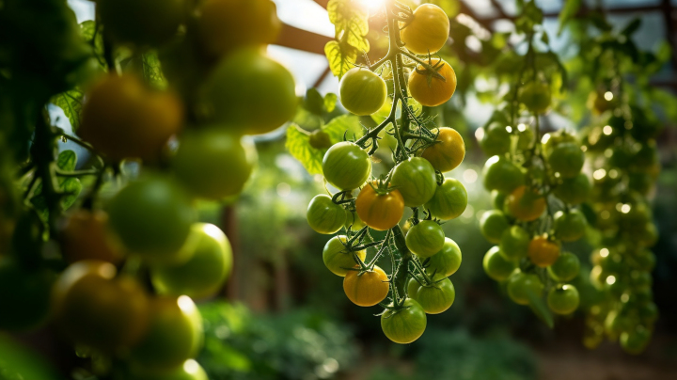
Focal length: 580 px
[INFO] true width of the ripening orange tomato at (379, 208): 1.0 inches
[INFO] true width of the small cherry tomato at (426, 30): 1.2 inches
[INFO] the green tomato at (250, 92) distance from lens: 8.1 inches
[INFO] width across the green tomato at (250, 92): 1.3 inches
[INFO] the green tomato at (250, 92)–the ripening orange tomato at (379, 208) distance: 4.8 inches
